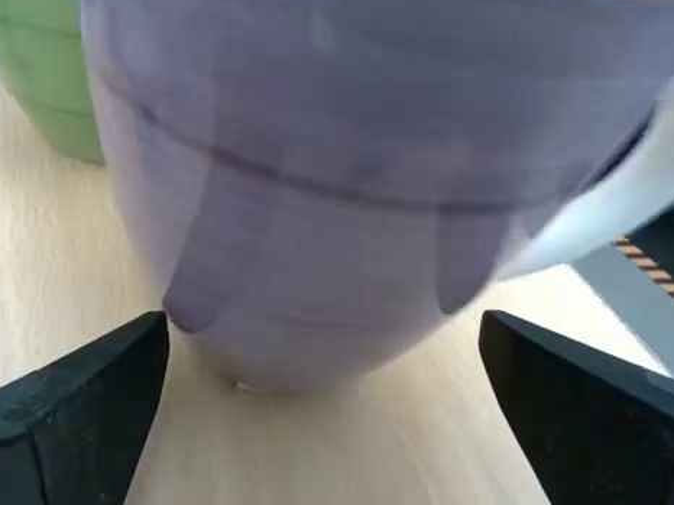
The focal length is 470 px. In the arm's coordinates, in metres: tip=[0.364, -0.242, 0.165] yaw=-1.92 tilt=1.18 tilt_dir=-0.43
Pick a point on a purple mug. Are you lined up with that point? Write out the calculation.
Purple mug: at (365, 130)
Spot straight below the gripper: (312, 375)
Error right in the picture ≈ -0.012 m (as if seen from straight overhead; perspective puts the point's pixel right of the landing spot)
Error up in the picture ≈ -0.016 m (as if seen from straight overhead; perspective puts the point's pixel above the landing spot)
Picture right, in the arm's axes = (cos(yaw), sin(yaw)) = (cos(-1.92), sin(-1.92)) = (-0.342, -0.940)
Picture up, in the arm's axes = (-sin(yaw), cos(yaw)) = (0.940, -0.342)
Move = error right * picture right + error up * picture up = -0.012 * (-0.342, -0.940) + (-0.016) * (0.940, -0.342) = (-0.011, 0.017) m
New position = tip + move = (0.364, -0.242) + (-0.011, 0.017) = (0.353, -0.225) m
Length of the move = sqrt((-0.011)^2 + 0.017^2) = 0.02025 m
Lined up (within 0.02 m)? 0.02025 >= 0.02, so no
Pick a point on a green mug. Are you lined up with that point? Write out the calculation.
Green mug: at (18, 39)
Spot straight below the gripper: (312, 375)
Error right in the picture ≈ -0.090 m
Error up in the picture ≈ 0.065 m
Picture right, in the arm's axes = (cos(yaw), sin(yaw)) = (cos(-1.92), sin(-1.92)) = (-0.342, -0.940)
Picture up, in the arm's axes = (-sin(yaw), cos(yaw)) = (0.940, -0.342)
Move = error right * picture right + error up * picture up = -0.090 * (-0.342, -0.940) + 0.065 * (0.940, -0.342) = (0.092, 0.062) m
New position = tip + move = (0.364, -0.242) + (0.092, 0.062) = (0.456, -0.180) m
Length of the move = sqrt(0.092^2 + 0.062^2) = 0.111 m
Lined up (within 0.02 m)? 0.111 >= 0.02, so no
